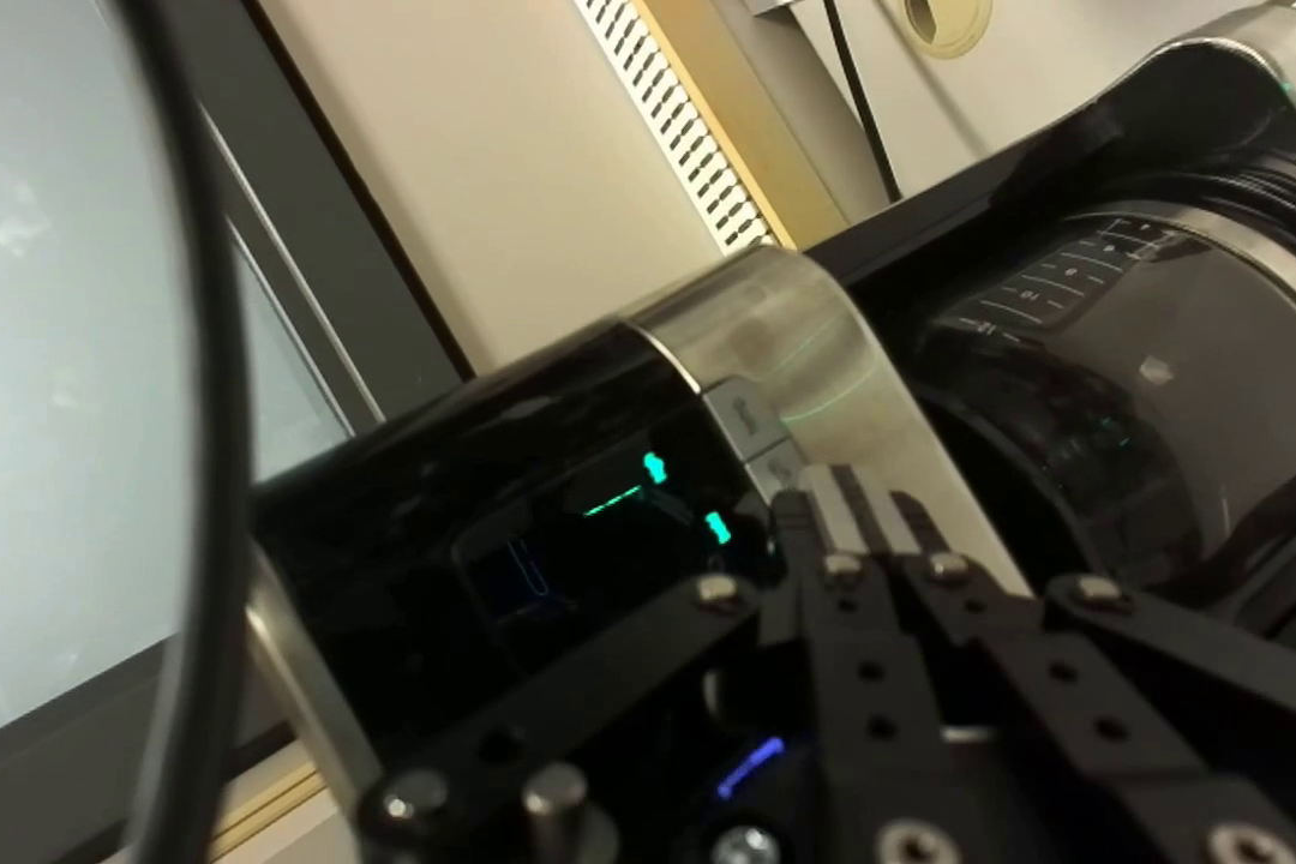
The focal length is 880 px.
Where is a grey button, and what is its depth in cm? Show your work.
Position in the image: (753, 427)
Edge pixels: (723, 380), (765, 449)
Apparent span = √((765 − 723)² + (449 − 380)²) = 81 px
True span ≈ 1.6 cm
Distance from the camera = focal length × true span / apparent span = 880 × 1.6 / 81 = 17.4 cm
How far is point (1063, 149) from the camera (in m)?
0.322
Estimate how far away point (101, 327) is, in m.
0.561
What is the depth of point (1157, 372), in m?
0.252
